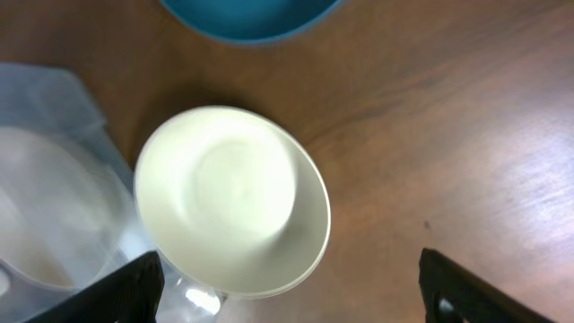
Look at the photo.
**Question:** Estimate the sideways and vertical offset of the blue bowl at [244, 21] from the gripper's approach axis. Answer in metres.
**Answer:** The alignment correction needed for the blue bowl at [244, 21] in the gripper's own frame is 0.037 metres to the left and 0.076 metres up.

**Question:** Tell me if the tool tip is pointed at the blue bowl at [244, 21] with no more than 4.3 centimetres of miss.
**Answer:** no

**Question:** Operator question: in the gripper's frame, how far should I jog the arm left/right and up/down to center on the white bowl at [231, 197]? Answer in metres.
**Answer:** The gripper should go 0.060 metres to the left and 0.102 metres down.

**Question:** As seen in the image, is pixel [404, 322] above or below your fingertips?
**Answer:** In the image, pixel [404, 322] is below the fingertips.

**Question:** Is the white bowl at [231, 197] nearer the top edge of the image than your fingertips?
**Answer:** Yes.

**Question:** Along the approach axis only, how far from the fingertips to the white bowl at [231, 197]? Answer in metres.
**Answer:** 0.207 metres in the pointing direction.

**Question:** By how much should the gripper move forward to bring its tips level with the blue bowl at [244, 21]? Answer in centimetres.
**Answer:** Estimated 21.7 centimetres.

